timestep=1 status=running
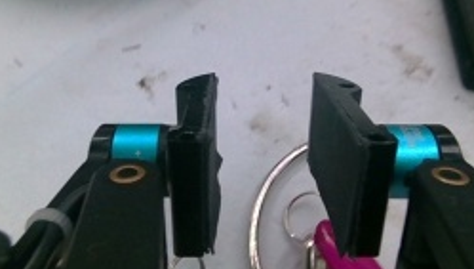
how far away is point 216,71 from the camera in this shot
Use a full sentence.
Along the camera's viewing axis, point 216,71 is 6.9 in out.
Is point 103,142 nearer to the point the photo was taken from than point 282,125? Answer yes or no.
Yes.
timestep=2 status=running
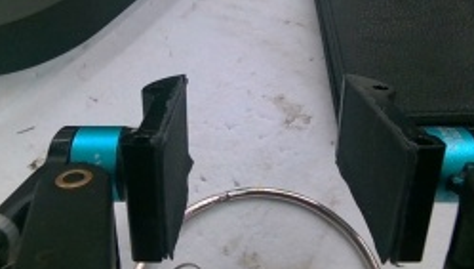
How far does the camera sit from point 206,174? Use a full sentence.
Seen from the camera, point 206,174 lies at a depth of 6.9 in.
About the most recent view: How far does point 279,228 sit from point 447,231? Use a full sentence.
Point 279,228 lies at a distance from point 447,231 of about 2.4 in.
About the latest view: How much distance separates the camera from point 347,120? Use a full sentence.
The distance between the lens and point 347,120 is 4.3 in.
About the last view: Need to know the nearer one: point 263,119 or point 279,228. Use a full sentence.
Of point 263,119 and point 279,228, the shallower in depth is point 279,228.
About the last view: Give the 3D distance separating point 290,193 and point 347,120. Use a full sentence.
A string stretched from point 290,193 to point 347,120 would measure 2.5 in.
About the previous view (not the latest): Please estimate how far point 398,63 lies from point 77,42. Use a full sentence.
As the crow flies, point 398,63 to point 77,42 is 5.7 in.
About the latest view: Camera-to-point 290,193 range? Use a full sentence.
The scene depth at point 290,193 is 6.6 in.
